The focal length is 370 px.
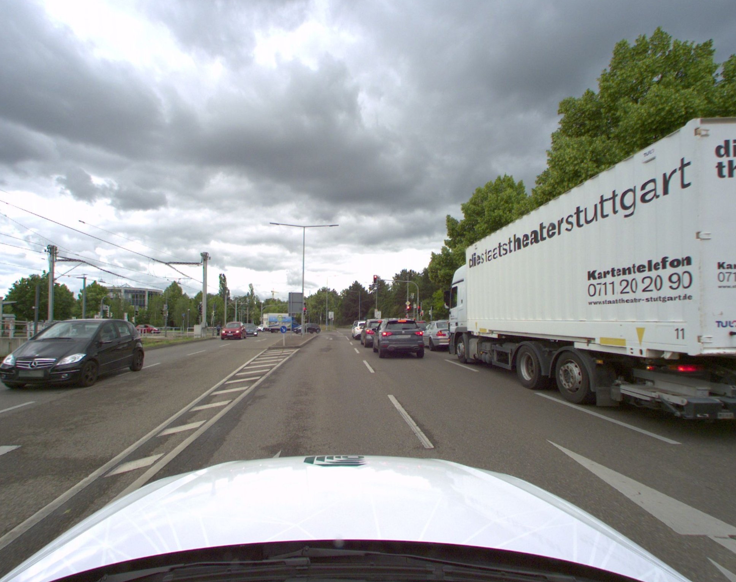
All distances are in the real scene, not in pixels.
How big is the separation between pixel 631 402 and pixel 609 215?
2.76m

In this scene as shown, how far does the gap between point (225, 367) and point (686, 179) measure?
11.1 meters

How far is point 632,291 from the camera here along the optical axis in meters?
5.44

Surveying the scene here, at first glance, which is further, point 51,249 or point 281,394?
point 51,249

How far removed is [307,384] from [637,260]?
6.38 m

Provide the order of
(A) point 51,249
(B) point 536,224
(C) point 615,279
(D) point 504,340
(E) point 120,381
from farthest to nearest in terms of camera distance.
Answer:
(A) point 51,249
(D) point 504,340
(E) point 120,381
(B) point 536,224
(C) point 615,279

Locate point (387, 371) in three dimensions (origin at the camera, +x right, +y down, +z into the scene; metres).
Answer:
(0.48, 2.29, 10.52)

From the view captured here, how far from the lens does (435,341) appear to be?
17.1 meters

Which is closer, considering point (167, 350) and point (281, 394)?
point (281, 394)

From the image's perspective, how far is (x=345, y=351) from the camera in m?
17.1

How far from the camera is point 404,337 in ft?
45.5

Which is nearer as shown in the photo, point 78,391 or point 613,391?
point 613,391

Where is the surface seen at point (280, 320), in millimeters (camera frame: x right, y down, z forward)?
(-15440, 5077, 61798)

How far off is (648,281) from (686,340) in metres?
0.88

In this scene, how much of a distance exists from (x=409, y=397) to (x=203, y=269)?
31.4m

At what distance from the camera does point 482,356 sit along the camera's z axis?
430 inches

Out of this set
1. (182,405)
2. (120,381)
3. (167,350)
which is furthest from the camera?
(167,350)

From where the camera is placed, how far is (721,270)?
4.62 metres

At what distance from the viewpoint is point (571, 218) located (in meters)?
6.77

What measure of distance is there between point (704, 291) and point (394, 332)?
32.1ft

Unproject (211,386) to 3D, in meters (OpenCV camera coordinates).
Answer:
(-3.65, 2.18, 8.05)

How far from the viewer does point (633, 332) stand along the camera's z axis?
5.37 m

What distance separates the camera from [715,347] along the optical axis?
178 inches
